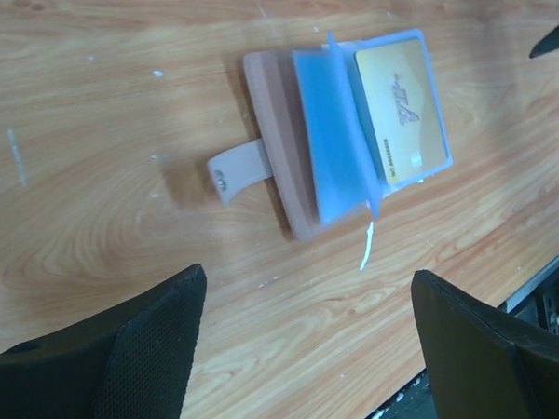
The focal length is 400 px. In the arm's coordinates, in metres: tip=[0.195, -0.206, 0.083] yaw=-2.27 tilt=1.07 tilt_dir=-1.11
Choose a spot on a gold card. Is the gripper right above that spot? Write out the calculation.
Gold card: pixel (390, 64)
Where the gripper would land: (225, 268)
Gap right in the image ≈ 0.096 m
Gap up in the image ≈ 0.129 m
Image right, in the arm's axes = (cos(yaw), sin(yaw)) = (cos(-2.27), sin(-2.27)) = (-0.644, -0.765)
Image up, in the arm's axes = (-sin(yaw), cos(yaw)) = (0.765, -0.644)
Move = gap right × image right + gap up × image up = 0.096 × (-0.644, -0.765) + 0.129 × (0.765, -0.644) = (0.037, -0.157) m
Target = tip + move = (0.195, -0.206) + (0.037, -0.157) = (0.232, -0.363) m
Distance to move = √(0.037² + (-0.157)²) = 0.161 m
Lined up (within 0.02 m)? 0.161 ≥ 0.02, so no
